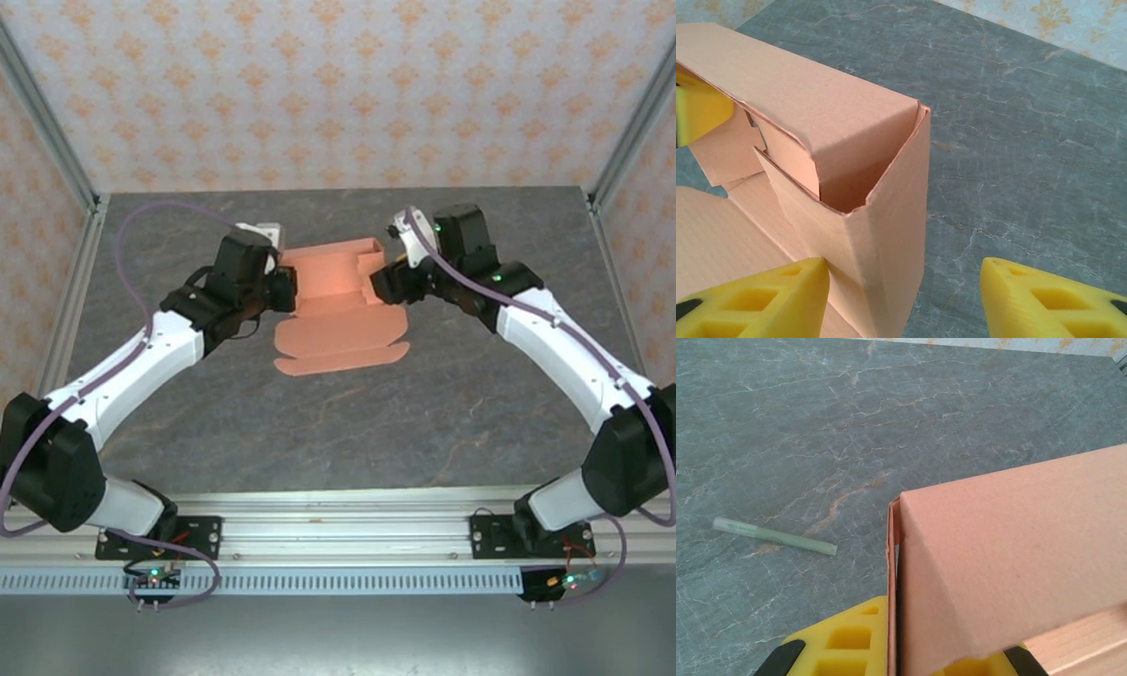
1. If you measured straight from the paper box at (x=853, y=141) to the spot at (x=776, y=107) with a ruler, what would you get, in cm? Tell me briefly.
It comes to 2.6 cm.
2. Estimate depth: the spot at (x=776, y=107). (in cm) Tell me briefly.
It's 7.8 cm away.
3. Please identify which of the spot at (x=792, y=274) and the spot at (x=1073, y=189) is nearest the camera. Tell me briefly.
That's the spot at (x=792, y=274).
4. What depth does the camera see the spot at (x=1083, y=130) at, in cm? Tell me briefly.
It's about 35.5 cm away.
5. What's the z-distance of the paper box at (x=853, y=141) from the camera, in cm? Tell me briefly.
7.1 cm or so.
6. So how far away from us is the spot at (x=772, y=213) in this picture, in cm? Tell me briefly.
The spot at (x=772, y=213) sits about 18.2 cm away.
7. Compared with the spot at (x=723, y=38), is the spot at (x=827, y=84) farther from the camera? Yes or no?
no
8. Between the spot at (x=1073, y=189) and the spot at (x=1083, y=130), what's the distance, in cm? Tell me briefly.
My estimate is 8.8 cm.
